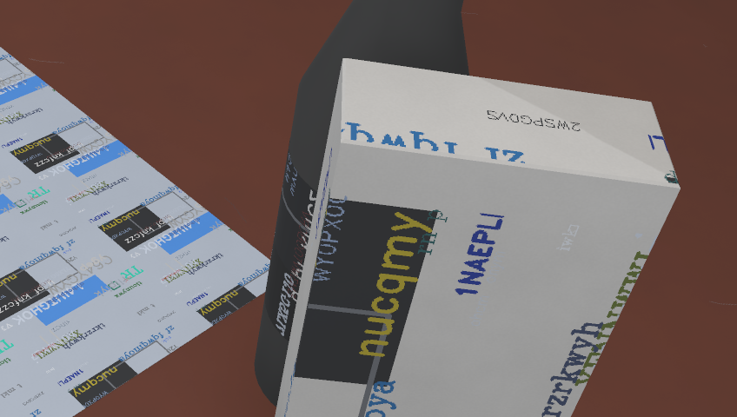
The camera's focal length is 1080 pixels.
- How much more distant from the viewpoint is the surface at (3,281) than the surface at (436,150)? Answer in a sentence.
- The distance from the camera to the surface at (3,281) exceeds that to the surface at (436,150) by 6.7 inches.
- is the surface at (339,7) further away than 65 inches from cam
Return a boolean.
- false
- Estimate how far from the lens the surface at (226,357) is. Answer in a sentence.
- The estimated depth of the surface at (226,357) from the camera is 17.6 inches.
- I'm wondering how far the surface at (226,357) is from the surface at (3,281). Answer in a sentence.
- Measured in 3D, the distance from the surface at (3,281) to the surface at (226,357) is 3.9 inches.
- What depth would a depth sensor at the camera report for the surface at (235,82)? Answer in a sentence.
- The picture puts the surface at (235,82) at a depth of 23.2 inches.
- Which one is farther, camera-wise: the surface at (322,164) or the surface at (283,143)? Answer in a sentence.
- Of the pair the surface at (322,164) and the surface at (283,143), the one farther out is the surface at (283,143).
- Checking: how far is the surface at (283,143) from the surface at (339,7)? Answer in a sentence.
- The vector from the surface at (283,143) to the surface at (339,7) has a length of 5.6 inches.
